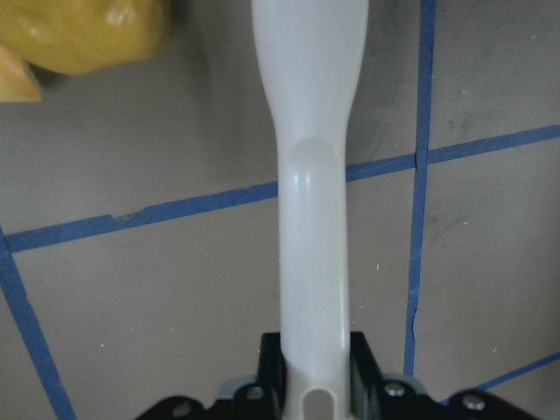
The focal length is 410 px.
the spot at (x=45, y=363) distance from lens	8.9 inches
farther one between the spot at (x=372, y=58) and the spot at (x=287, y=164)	The spot at (x=372, y=58)
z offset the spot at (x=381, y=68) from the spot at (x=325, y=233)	3.6 inches
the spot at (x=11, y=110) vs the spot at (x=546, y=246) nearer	The spot at (x=11, y=110)
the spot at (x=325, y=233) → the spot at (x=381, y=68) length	5.3 inches
